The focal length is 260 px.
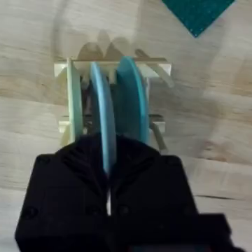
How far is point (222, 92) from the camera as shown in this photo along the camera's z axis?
0.308 metres

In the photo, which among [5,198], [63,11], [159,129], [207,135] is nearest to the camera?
[63,11]

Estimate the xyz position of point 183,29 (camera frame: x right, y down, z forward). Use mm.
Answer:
(61, -103, 277)

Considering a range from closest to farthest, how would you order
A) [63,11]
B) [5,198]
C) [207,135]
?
1. [63,11]
2. [207,135]
3. [5,198]

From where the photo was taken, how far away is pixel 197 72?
0.297m

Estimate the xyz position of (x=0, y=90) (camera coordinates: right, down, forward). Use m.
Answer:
(-0.148, -0.043, 0.291)

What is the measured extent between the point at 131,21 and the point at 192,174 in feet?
0.694

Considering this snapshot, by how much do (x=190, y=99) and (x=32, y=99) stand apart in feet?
0.617

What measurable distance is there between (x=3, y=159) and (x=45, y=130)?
2.93 inches

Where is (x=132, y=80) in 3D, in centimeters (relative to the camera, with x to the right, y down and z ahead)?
(0.5, -3.7, 21.0)

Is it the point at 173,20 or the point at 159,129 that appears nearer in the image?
the point at 173,20

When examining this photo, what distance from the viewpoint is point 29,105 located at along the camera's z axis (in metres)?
0.301

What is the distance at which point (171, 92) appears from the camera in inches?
11.99

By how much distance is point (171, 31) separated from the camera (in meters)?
0.277

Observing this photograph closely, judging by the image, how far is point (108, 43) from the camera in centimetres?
27.8

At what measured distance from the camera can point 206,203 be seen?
0.375 meters

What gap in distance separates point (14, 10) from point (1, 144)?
0.164 meters

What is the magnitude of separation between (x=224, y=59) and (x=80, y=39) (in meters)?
0.160

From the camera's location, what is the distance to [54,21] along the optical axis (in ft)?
0.870

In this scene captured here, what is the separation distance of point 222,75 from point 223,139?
0.082m

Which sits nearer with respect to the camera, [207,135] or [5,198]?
[207,135]

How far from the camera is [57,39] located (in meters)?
0.272
